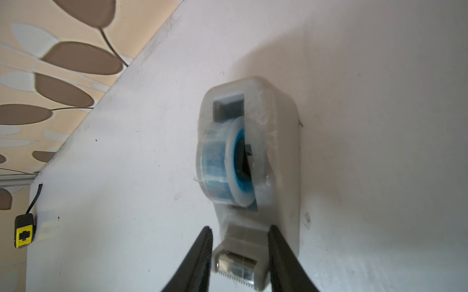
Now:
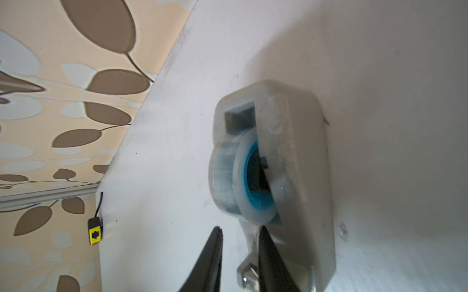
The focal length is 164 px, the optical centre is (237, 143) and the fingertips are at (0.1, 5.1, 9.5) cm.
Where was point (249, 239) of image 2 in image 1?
[224, 226]
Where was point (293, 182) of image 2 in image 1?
[272, 169]
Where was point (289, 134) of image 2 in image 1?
[273, 125]
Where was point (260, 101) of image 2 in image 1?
[250, 94]
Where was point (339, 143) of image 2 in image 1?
[310, 143]
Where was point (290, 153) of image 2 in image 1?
[273, 142]
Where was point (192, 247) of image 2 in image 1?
[156, 244]
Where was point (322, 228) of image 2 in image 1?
[290, 216]
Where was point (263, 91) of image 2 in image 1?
[253, 85]
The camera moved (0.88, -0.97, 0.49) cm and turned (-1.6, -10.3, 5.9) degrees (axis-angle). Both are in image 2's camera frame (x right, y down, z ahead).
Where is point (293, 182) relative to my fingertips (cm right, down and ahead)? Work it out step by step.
In image 1: (272, 169)
Lens distortion: small
Corrected for the turn = (272, 169) rotated by (1.6, 10.3, -5.9) degrees = (307, 160)
Disparity in y = 160 - 182 = -22 px
Pixels from centre = 160 - 143 = 17 px
Depth = (focal length · move down - pixels from centre · move ahead) / disparity = (164 · (-0.97) - 17 · 0.49) / (-22) = (-159.08 - 8.33) / (-22) = -167.41 / (-22) = 7.6 cm
Right of the camera = (x - centre x) · depth / focal length = (293 - 237) · 7.6 / 164 = 2.6 cm
Down from the camera = (y - centre y) · depth / focal length = (182 - 143) · 7.6 / 164 = 1.8 cm
From the fingertips = (right, down, depth) - fingertips = (2.6, 1.8, 7.6) - (0.1, 5.1, 9.5) = (2.5, -3.3, -1.9) cm
Between the fingers? no
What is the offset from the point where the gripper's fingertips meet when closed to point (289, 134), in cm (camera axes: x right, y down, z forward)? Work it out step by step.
In image 1: (273, 125)
Lens distortion: small
Corrected for the turn = (273, 125) rotated by (1.6, 10.3, -5.9) degrees = (303, 114)
Disparity in y = 114 - 134 = -20 px
Pixels from centre = 114 - 143 = -29 px
Depth = (focal length · move down - pixels from centre · move ahead) / disparity = (164 · (-0.97) - (-29) · 0.49) / (-20) = (-159.08 - (-14.21)) / (-20) = -144.87 / (-20) = 7.2 cm
Right of the camera = (x - centre x) · depth / focal length = (289 - 237) · 7.2 / 164 = 2.3 cm
Down from the camera = (y - centre y) · depth / focal length = (134 - 143) · 7.2 / 164 = -0.4 cm
From the fingertips = (right, down, depth) - fingertips = (2.3, -0.4, 7.2) - (0.1, 5.1, 9.5) = (2.2, -5.5, -2.3) cm
Between the fingers? no
